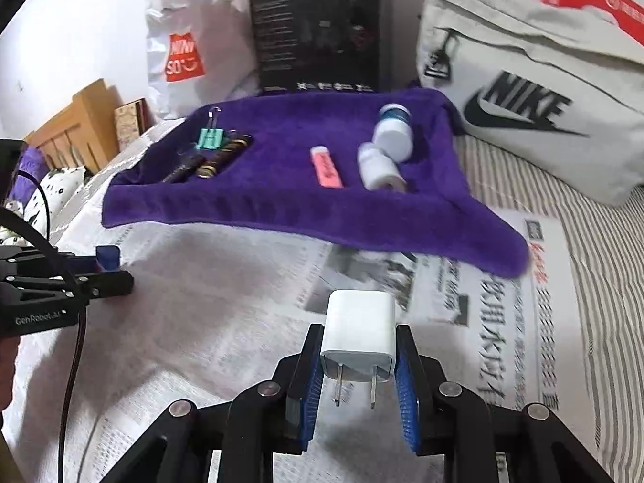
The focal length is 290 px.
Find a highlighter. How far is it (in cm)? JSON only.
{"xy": [318, 161], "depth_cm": 25.0}
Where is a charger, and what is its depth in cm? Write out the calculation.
Pixel: (360, 324)
Opposite edges: (321, 347), (395, 350)
Size in pixels = √((395 - 321)² + (350 - 347)²) = 74 px
True size ≈ 2.6 cm
Distance = focal length · true size / size in pixels = 290 · 2.6 / 74 = 10.2 cm
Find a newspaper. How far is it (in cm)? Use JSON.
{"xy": [219, 303], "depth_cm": 17.4}
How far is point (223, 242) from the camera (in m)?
0.211
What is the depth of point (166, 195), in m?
0.208
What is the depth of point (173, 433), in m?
0.053
